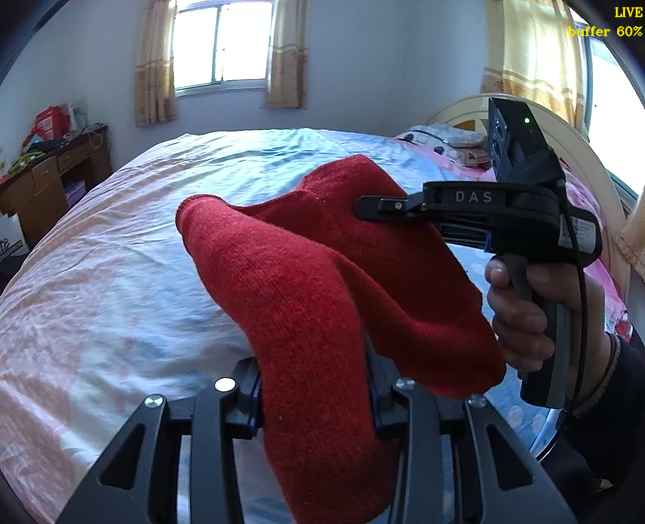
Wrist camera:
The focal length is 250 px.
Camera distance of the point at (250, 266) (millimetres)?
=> 94mm
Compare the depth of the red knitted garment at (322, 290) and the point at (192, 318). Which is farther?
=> the point at (192, 318)
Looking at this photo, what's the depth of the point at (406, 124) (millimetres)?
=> 1869mm
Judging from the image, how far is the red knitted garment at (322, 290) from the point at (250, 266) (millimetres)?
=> 30mm
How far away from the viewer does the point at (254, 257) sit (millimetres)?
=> 95mm
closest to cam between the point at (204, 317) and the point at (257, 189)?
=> the point at (204, 317)
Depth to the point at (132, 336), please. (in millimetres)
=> 190mm
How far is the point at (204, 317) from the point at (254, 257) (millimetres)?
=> 161mm
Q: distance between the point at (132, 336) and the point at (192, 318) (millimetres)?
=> 68mm
